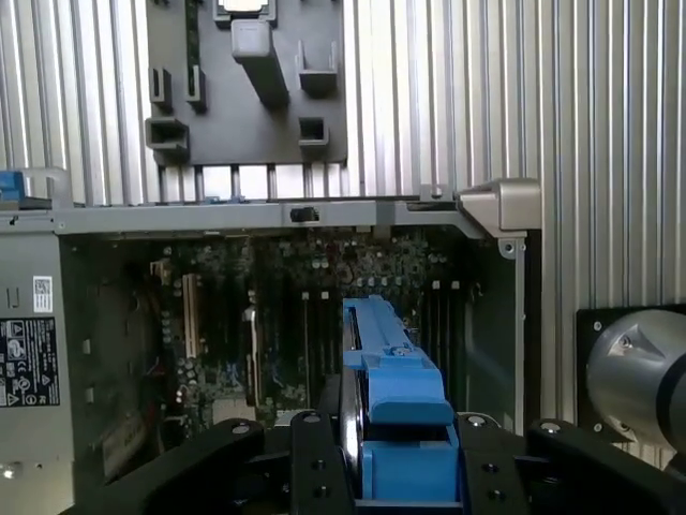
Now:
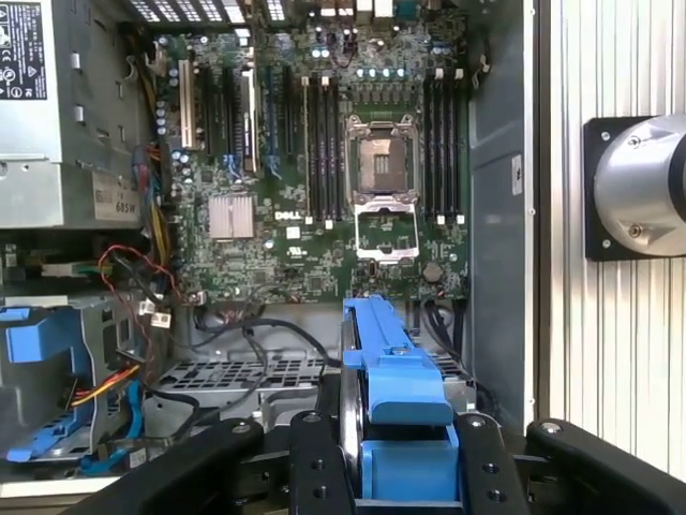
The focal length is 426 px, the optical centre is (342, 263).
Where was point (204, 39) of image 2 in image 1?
[207, 247]
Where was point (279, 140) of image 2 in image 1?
[280, 342]
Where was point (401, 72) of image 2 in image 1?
[399, 279]
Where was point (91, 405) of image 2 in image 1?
out of view
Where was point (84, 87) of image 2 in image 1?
[94, 361]
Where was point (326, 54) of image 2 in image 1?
[326, 265]
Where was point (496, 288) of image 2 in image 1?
out of view
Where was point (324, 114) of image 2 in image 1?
[324, 319]
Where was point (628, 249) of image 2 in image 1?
[619, 434]
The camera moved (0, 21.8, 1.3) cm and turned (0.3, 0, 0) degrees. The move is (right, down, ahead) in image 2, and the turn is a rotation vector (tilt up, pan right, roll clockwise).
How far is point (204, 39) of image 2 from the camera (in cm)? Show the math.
In image 1: (207, 247)
Lens distortion: small
With the camera's turn undone = (207, 247) rotated by (-0.3, 0, 0) degrees = (207, 249)
Shift in y = 249 - 39 = 210 px
Pixels from centre = 249 - 263 = -14 px
Depth = (focal length * move down - pixels from centre * move ahead) / shift = (426 * 21.8 - (-14) * 1.3) / 210 = (9286.8 - (-18.2)) / 210 = 9305 / 210 = 44.3 cm
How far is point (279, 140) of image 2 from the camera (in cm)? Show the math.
In image 1: (280, 342)
Lens distortion: small
With the camera's turn undone = (280, 342) rotated by (-0.3, 0, 0) degrees = (280, 344)
Shift in y = 344 - 140 = 204 px
Pixels from centre = 344 - 263 = 81 px
Depth = (focal length * move down - pixels from centre * move ahead) / shift = (426 * 21.8 - 81 * 1.3) / 204 = (9286.8 - 105.3) / 204 = 9181.5 / 204 = 45.0 cm
